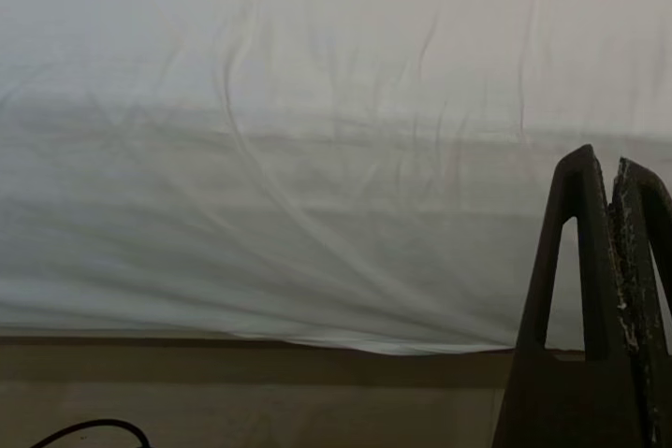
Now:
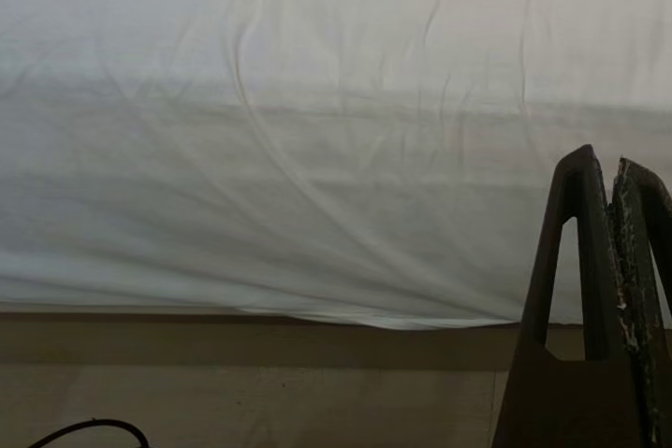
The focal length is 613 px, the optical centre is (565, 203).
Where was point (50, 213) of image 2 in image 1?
[34, 239]
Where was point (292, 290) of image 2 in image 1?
[285, 315]
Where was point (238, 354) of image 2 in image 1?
[232, 370]
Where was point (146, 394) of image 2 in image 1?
[138, 412]
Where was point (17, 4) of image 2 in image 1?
[0, 25]
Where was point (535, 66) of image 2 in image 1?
[535, 93]
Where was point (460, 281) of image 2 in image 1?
[456, 308]
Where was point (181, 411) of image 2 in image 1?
[173, 429]
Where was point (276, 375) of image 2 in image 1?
[270, 393]
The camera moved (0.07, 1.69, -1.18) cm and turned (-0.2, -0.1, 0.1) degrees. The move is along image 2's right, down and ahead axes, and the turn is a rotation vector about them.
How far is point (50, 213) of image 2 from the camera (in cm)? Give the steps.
Match in image 1: (34, 239)
Lens distortion: small
With the camera's turn undone = (34, 239) rotated by (0.2, 0.1, -0.1) degrees = (36, 238)
Shift in y = 238 - 213 = 25 px
Pixels from centre = 238 - 203 = 35 px
Depth = (focal length · move down - pixels from centre · move ahead) / shift = (613 · 1.69 - 35 · (-1.18)) / 25 = (1035.97 - (-41.3)) / 25 = 1077.27 / 25 = 43.1 cm
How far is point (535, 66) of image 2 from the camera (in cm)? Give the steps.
Match in image 1: (535, 93)
Lens distortion: small
With the camera's turn undone = (535, 93) rotated by (0.2, 0.1, -0.1) degrees = (536, 91)
Shift in y = 91 - 66 = 25 px
Pixels from centre = 91 - 203 = -112 px
Depth = (focal length · move down - pixels from centre · move ahead) / shift = (613 · 1.69 - (-112) · (-1.18)) / 25 = (1035.97 - 132.16) / 25 = 903.81 / 25 = 36.2 cm
